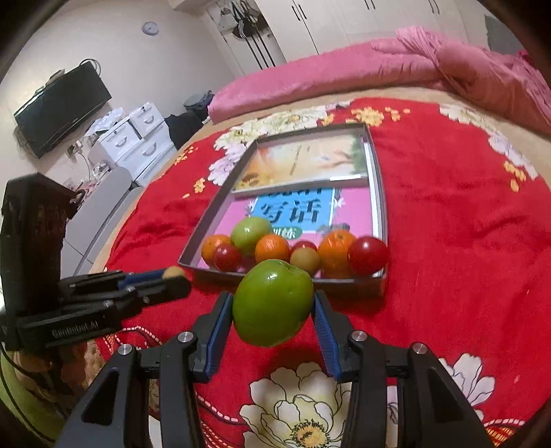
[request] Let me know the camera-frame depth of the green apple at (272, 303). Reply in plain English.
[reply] From the look of it, the green apple at (272, 303) is 9.7 centimetres from the camera.
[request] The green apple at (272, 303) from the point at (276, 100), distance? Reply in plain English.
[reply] From the green apple at (272, 303) to the point at (276, 100) it is 74.0 centimetres.
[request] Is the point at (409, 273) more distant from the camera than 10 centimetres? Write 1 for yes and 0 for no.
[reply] 1
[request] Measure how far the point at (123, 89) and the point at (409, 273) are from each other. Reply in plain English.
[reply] The distance of the point at (123, 89) from the point at (409, 273) is about 230.5 centimetres.
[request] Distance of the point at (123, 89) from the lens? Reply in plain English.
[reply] The point at (123, 89) is at a depth of 118.0 centimetres.
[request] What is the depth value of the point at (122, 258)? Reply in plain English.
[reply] The distance from the camera to the point at (122, 258) is 34.8 centimetres.
